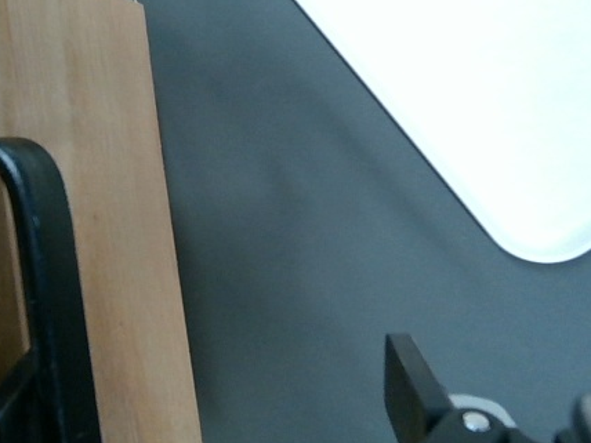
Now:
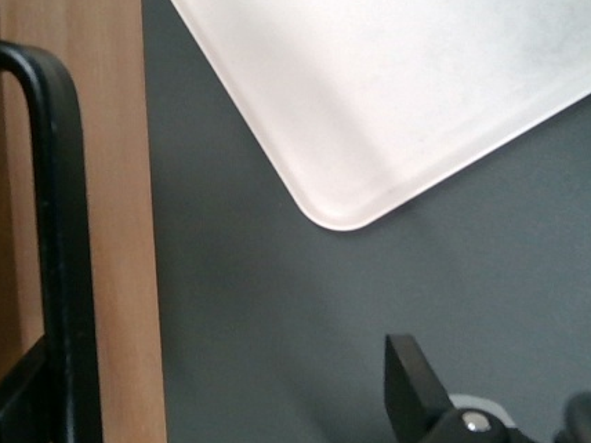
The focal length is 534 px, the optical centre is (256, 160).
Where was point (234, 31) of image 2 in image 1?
[397, 55]
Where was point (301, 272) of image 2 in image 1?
[501, 313]
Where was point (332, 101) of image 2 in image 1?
[521, 120]
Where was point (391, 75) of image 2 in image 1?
out of view
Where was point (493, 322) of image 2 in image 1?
out of view
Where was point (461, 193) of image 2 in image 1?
out of view
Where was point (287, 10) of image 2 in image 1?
[459, 27]
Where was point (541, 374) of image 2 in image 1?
out of view
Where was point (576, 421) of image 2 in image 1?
on the gripper
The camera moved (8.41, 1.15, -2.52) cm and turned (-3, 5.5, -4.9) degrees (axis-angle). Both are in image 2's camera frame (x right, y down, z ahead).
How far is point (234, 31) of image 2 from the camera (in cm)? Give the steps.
Same point in image 1: (397, 55)
Lens distortion: small
With the camera's turn undone = (397, 55) rotated by (3, -5.5, 4.9) degrees = (354, 38)
Disparity in x = 354 - 234 = 120 px
Pixels from centre = 354 - 256 = 98 px
Depth = (focal length × move right - pixels from centre × move ahead) / disparity = (534 × 8.41 - 98 × (-2.52)) / 120 = (4490.94 - (-246.96)) / 120 = 4737.9 / 120 = 39.5 cm
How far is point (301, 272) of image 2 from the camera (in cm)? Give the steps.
Same point in image 1: (501, 313)
Lens distortion: small
With the camera's turn undone = (501, 313) rotated by (3, -5.5, 4.9) degrees = (427, 295)
Disparity in x = 427 - 301 = 126 px
Pixels from centre = 427 - 256 = 171 px
Depth = (focal length × move right - pixels from centre × move ahead) / disparity = (534 × 8.41 - 171 × (-2.52)) / 126 = (4490.94 - (-430.92)) / 126 = 4921.86 / 126 = 39.1 cm
